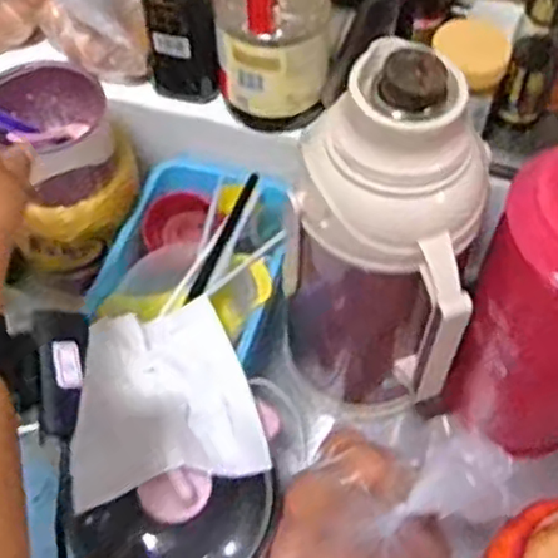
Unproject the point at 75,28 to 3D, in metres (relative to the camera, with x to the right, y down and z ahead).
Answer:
(-0.197, -0.245, 0.772)

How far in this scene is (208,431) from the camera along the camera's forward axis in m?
0.65

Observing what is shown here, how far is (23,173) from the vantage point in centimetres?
50.6

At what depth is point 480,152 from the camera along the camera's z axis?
1.877ft

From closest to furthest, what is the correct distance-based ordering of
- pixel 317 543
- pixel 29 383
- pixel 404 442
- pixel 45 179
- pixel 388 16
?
pixel 29 383, pixel 317 543, pixel 45 179, pixel 388 16, pixel 404 442

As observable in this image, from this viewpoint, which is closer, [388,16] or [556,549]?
[556,549]

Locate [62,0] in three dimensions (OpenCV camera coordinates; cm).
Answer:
(-20.2, -26.1, 74.3)

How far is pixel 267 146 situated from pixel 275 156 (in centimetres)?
1.2

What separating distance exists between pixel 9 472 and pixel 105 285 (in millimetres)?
395

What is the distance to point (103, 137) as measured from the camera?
728 mm

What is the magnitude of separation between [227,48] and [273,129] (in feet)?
0.35

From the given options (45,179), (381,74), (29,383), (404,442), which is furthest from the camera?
(404,442)

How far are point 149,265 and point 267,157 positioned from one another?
6.23 inches

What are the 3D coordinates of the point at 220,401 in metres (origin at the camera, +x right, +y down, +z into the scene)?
(-0.049, 0.104, 0.671)

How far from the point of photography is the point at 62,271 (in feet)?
2.56

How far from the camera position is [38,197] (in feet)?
2.29

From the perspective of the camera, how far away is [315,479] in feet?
2.22

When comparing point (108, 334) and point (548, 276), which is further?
point (108, 334)

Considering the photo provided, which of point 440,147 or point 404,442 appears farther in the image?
point 404,442

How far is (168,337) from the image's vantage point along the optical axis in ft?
2.31

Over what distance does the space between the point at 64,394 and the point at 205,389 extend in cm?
26.0

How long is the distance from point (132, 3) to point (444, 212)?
0.39 meters

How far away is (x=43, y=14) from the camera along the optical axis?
0.80 metres
